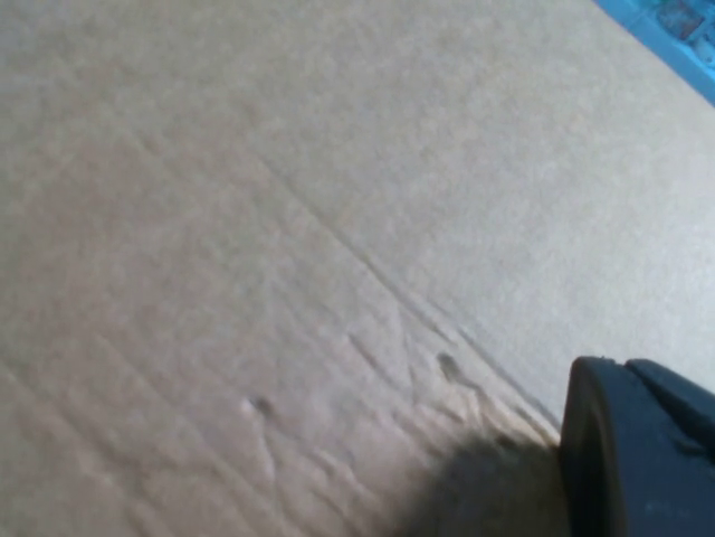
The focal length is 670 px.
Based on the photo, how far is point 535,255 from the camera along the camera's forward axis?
214mm

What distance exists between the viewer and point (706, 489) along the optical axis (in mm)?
77

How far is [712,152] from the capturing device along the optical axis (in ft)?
0.965

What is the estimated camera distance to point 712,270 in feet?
0.830
